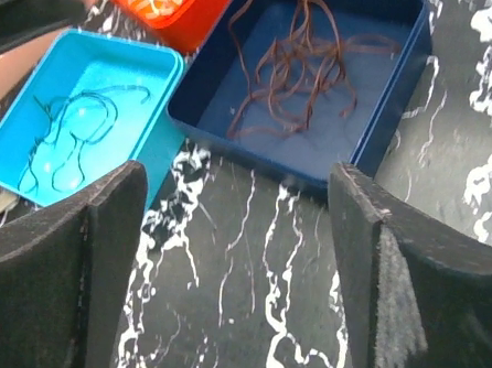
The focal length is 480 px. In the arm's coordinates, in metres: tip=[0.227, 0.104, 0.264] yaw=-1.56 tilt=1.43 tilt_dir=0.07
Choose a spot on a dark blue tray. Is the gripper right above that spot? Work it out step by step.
Dark blue tray: at (380, 10)
Going straight down, the gripper lands at: (371, 302)
Gap right in the image ≈ 0.046 m
Gap up in the image ≈ 0.250 m
Image right, in the arm's axes = (cos(yaw), sin(yaw)) = (cos(-1.56), sin(-1.56)) = (0.011, -1.000)
Image up, in the arm's axes = (-sin(yaw), cos(yaw)) = (1.000, 0.011)
Move = gap right × image right + gap up × image up = 0.046 × (0.011, -1.000) + 0.250 × (1.000, 0.011) = (0.251, -0.043) m
Target = tip + move = (0.227, 0.104) + (0.251, -0.043) = (0.478, 0.061) m
Distance to move = √(0.251² + (-0.043)²) = 0.255 m
Lined up (within 0.02 m)? 0.255 ≥ 0.02, so no
